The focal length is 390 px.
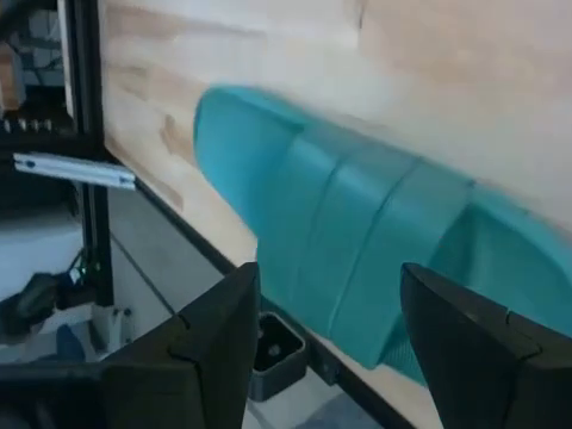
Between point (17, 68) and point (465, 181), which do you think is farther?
point (17, 68)

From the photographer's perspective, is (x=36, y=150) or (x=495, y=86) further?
(x=36, y=150)

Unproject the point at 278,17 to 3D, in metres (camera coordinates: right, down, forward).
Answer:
(-0.005, -0.124, 0.244)

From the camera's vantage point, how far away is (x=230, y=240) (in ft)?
1.109

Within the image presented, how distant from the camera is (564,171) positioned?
0.140 meters

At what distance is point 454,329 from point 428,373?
0.018m

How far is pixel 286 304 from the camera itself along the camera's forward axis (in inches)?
7.62

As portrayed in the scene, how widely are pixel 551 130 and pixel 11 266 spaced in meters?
4.172

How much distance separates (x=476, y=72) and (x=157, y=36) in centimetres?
31.7

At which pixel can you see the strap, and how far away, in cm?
[343,257], 15.6 cm

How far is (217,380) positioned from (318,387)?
233mm

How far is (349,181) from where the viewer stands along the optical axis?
15.1 centimetres

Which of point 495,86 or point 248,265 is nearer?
point 248,265

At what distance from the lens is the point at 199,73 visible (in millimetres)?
329

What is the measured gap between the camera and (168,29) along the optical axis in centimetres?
35.8

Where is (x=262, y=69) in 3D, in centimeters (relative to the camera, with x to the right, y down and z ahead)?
(-1.6, -9.9, 26.4)

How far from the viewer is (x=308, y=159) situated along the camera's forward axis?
0.159 metres

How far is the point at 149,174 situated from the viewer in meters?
0.453
